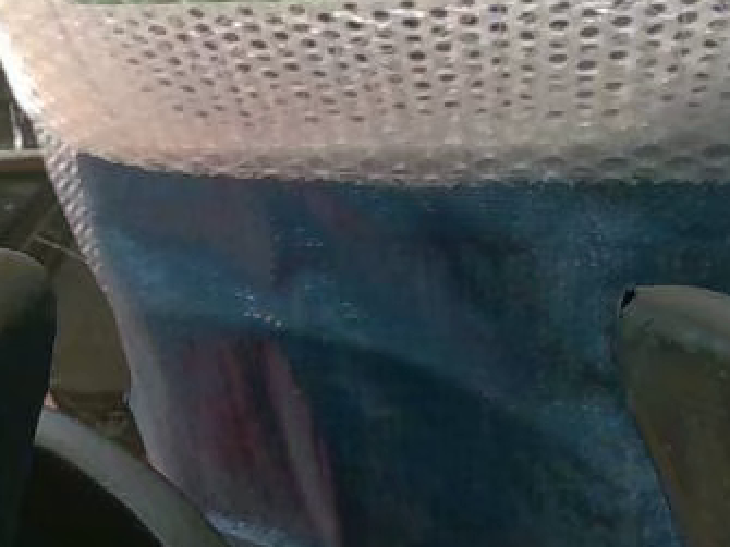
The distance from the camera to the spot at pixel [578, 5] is 8.5 in.
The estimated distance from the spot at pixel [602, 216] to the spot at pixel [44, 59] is 6.9 in.
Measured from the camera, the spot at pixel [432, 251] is 11.5 in away.
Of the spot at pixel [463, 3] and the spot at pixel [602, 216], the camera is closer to the spot at pixel [463, 3].
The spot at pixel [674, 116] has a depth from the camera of 9.4 in.
